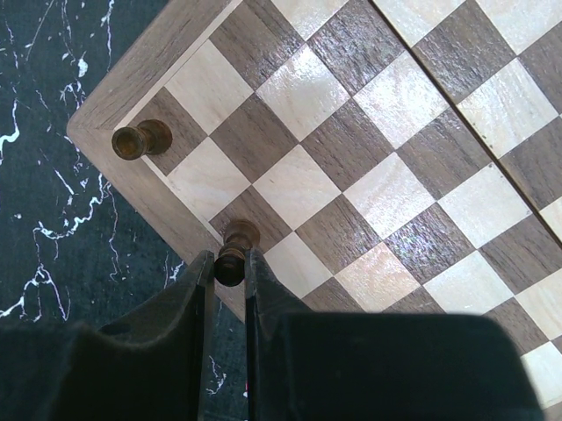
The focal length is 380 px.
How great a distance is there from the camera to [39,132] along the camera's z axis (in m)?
0.21

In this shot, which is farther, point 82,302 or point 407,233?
point 82,302

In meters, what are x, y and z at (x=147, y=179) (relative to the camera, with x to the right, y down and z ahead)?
(-0.067, -0.016, 0.185)

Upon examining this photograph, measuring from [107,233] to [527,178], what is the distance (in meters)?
0.22

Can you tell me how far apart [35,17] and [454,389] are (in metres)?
0.24

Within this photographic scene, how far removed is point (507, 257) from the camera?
0.18 metres

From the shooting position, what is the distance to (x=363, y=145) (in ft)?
0.57

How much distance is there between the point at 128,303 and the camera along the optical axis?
23.4cm

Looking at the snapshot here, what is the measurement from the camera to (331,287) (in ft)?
0.64

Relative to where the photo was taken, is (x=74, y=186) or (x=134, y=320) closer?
(x=134, y=320)

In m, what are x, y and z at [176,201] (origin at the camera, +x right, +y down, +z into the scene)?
(-0.053, -0.005, 0.187)

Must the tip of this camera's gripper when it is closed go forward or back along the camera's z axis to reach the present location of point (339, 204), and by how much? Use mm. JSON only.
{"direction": "forward", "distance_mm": 35}

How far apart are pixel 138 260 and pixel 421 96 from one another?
0.577ft

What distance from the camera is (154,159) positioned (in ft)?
0.60

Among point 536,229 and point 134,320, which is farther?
point 536,229

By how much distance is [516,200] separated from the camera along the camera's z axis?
0.580 feet

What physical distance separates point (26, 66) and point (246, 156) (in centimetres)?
13.6

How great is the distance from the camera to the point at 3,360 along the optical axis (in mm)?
29

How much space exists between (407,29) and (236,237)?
112 mm

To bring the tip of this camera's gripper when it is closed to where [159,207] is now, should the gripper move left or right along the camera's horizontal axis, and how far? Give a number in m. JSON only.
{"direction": "left", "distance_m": 0.041}

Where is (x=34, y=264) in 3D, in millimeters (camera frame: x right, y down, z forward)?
(-158, 35, 231)

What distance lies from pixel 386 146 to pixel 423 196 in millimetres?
29

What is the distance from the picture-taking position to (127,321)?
7.7cm

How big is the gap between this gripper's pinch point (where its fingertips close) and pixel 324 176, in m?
0.06

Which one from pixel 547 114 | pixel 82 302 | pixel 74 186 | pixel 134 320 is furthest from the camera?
pixel 82 302

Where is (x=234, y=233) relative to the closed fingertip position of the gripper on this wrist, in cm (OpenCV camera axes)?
(-0.1, -0.8, 2.6)

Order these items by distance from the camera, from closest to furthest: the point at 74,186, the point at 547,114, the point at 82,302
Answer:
the point at 547,114 < the point at 74,186 < the point at 82,302
